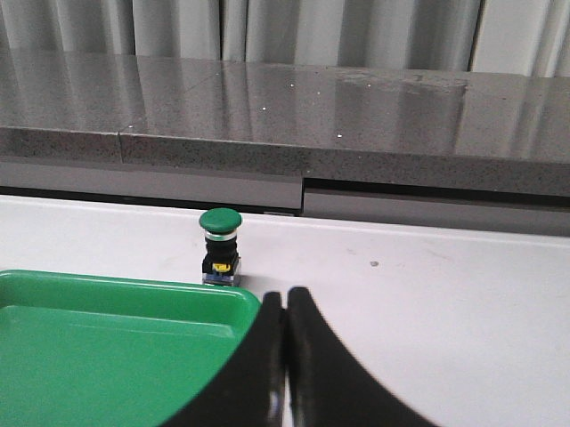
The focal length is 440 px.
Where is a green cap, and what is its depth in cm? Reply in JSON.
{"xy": [220, 220], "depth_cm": 39.0}
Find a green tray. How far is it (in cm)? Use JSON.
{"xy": [100, 350], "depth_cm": 34.6}
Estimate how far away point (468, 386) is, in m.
0.33
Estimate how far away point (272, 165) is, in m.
0.52
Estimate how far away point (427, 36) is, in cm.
100.8
